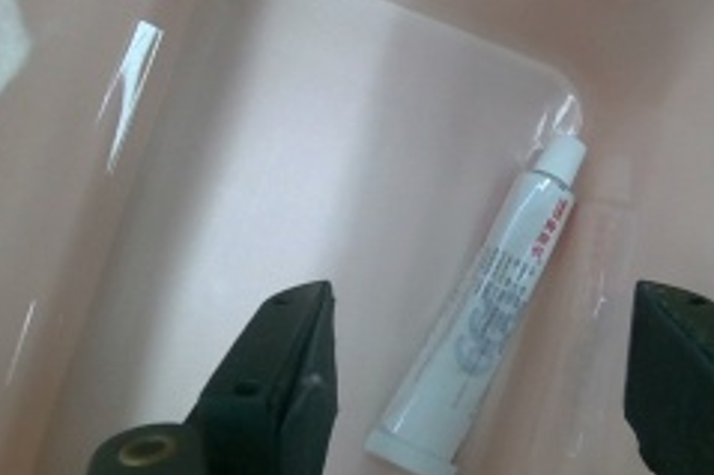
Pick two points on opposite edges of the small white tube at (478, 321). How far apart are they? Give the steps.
Real size ≈ 13.2 cm
Edge pixels: (404, 470), (571, 136)
Size in the image = √((571 - 404)² + (470 - 136)²) = 373 px
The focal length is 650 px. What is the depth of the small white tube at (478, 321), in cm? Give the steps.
Distance = focal length × real size / size in the image = 650 × 13.2 / 373 = 23.0 cm
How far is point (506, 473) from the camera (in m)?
0.231
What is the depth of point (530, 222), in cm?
22.5
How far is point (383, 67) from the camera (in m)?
0.234
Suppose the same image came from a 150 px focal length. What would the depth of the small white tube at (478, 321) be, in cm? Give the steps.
Distance = focal length × real size / size in the image = 150 × 13.2 / 373 = 5.3 cm
